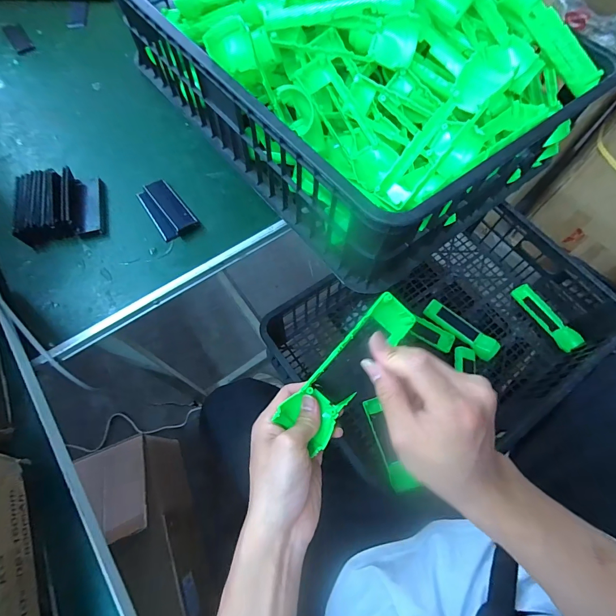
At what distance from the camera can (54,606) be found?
0.882 ft

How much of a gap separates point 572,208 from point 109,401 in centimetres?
159.1

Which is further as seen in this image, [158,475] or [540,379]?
[158,475]

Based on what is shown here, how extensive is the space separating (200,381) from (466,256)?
84.4 cm

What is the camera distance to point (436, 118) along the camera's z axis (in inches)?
14.25

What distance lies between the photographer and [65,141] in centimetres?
52.9

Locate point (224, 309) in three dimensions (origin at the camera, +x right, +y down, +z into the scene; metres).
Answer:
(-0.288, 0.007, 1.200)

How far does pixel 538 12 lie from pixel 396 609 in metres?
0.676

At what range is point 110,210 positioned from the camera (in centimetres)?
47.0

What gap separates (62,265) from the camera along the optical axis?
0.439 metres

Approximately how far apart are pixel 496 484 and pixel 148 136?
0.624 m

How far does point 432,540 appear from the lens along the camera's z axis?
1.338 feet

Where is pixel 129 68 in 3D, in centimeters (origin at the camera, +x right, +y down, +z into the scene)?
(-30.9, -41.4, 60.1)

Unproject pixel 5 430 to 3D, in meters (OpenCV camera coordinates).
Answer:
(-0.273, 0.111, 0.314)

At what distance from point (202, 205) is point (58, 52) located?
462 mm

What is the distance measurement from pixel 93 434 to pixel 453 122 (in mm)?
1195

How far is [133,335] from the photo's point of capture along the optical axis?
1171 millimetres

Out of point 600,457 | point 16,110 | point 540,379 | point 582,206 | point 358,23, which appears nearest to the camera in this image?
point 358,23

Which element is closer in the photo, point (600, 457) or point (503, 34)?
point (503, 34)

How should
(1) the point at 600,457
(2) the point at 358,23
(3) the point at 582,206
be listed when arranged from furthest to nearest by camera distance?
(3) the point at 582,206 > (1) the point at 600,457 > (2) the point at 358,23

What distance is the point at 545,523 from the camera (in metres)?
0.245

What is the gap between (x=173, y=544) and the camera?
755mm

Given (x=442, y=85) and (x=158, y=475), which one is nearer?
(x=442, y=85)
